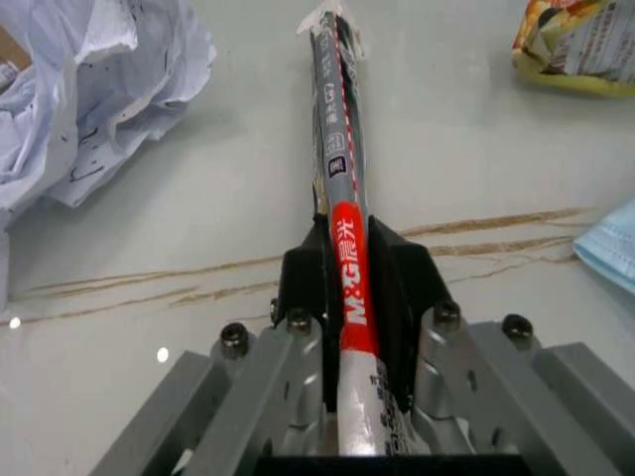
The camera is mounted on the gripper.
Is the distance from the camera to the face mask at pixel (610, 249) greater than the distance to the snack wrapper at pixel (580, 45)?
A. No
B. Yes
A
